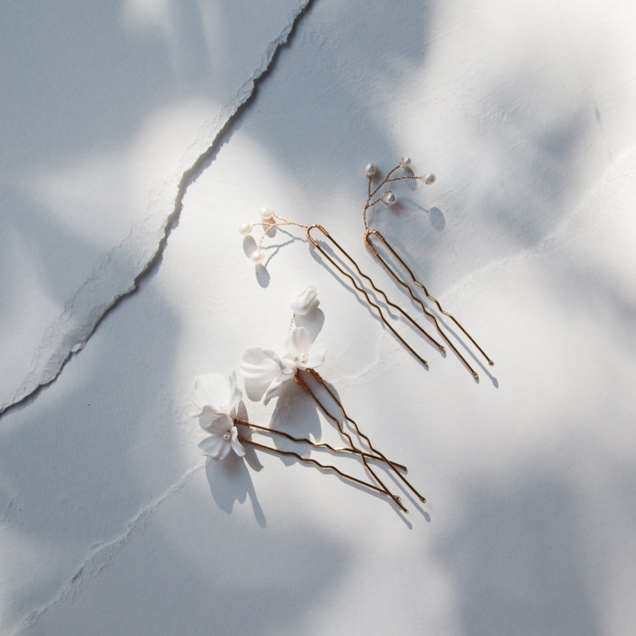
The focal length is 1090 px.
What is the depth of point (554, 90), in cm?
40.5
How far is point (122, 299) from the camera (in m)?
0.42
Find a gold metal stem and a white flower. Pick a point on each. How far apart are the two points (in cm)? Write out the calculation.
Gold metal stem: pixel (319, 444), depth ≈ 39.8 cm
White flower: pixel (218, 413), depth ≈ 39.1 cm
Offset across the image ≈ 3.8 cm
Depth offset = 39.8 − 39.1 = 0.7 cm
Straight-line distance = √(offset across the image² + depth offset²) = √(3.8² + 0.7²) = 3.9 cm
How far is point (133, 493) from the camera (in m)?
0.41
